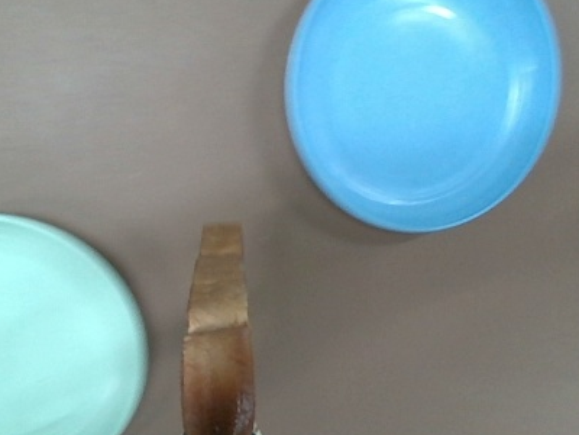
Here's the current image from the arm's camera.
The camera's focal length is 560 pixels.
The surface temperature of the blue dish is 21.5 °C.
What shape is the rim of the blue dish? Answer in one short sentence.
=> The rim of the blue dish is round.
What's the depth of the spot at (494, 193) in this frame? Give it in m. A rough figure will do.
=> 0.42 m.
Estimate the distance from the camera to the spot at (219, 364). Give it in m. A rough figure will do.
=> 0.13 m.
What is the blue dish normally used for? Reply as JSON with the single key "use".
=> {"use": "holding or serving food"}
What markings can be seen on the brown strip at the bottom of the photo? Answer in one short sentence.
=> It has uneven lines running across it and a darker patch near the bottom.
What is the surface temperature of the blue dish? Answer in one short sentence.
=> The blue dish has a surface temperature of 21.5 °C.
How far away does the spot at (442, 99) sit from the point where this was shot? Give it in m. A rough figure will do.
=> 0.41 m.
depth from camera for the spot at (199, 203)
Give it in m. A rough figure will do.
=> 0.39 m.
